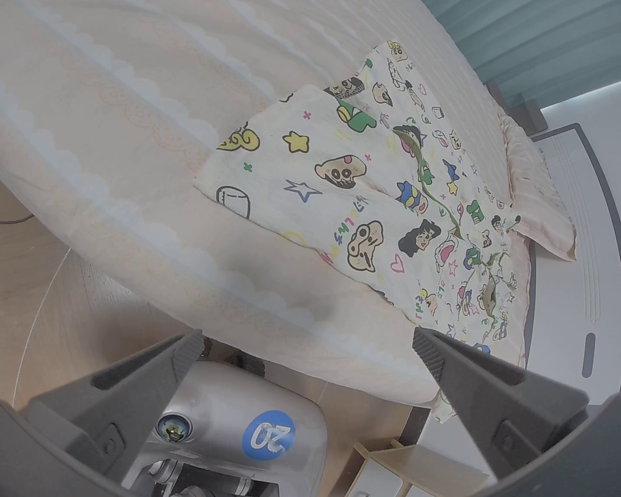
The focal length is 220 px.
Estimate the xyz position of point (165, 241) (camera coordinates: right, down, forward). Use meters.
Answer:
(-0.091, -0.003, 0.126)

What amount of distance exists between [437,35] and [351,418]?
4.859 ft

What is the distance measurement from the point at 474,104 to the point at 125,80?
2.985 feet

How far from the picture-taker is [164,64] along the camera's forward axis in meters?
0.12

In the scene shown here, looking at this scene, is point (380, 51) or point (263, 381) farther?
point (263, 381)

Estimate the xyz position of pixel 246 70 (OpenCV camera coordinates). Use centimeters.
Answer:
(-5.7, -15.6, 15.5)

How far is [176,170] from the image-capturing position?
0.418ft

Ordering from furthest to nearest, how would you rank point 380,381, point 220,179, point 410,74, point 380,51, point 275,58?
1. point 410,74
2. point 380,51
3. point 380,381
4. point 275,58
5. point 220,179

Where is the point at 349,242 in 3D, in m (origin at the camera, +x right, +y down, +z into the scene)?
(0.032, -0.005, 0.184)

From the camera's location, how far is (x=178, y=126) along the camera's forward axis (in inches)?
4.99

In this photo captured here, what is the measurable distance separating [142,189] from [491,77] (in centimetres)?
195.3

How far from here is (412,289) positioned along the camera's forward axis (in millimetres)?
233

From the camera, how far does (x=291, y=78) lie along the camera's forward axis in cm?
18.0

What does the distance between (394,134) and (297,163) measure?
12.9 cm

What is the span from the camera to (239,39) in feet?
0.50

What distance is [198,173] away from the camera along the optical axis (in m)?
0.14

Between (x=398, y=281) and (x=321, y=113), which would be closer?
(x=321, y=113)

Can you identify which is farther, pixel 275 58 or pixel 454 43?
pixel 454 43

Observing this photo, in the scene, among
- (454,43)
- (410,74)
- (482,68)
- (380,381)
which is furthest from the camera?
(482,68)

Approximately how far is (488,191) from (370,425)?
908mm

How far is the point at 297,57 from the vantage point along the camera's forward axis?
0.18 meters

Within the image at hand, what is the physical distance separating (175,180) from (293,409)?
40.3cm

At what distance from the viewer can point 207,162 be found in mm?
138
